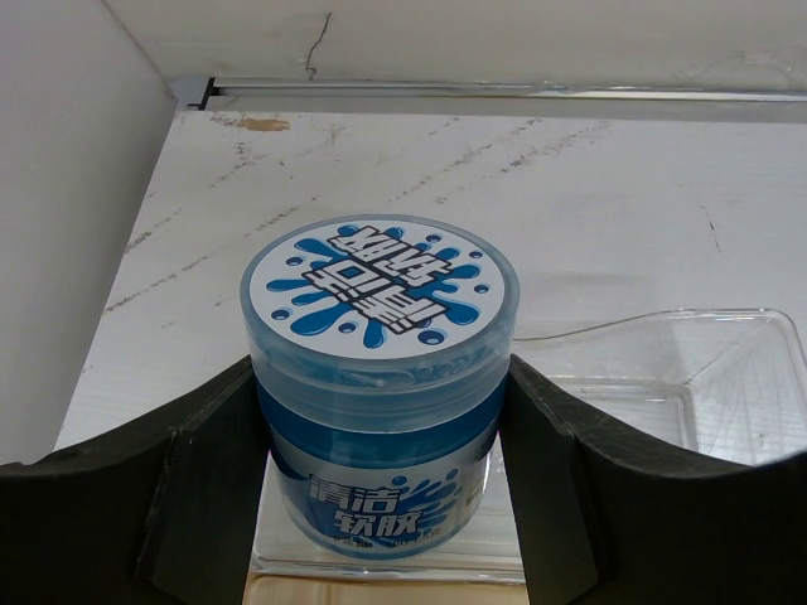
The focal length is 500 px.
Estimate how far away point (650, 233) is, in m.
0.229
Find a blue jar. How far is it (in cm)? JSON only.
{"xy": [380, 318], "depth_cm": 10.0}
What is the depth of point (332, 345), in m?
0.094
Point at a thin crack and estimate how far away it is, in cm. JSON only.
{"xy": [312, 69], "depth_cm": 29.8}
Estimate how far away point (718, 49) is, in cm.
24.9
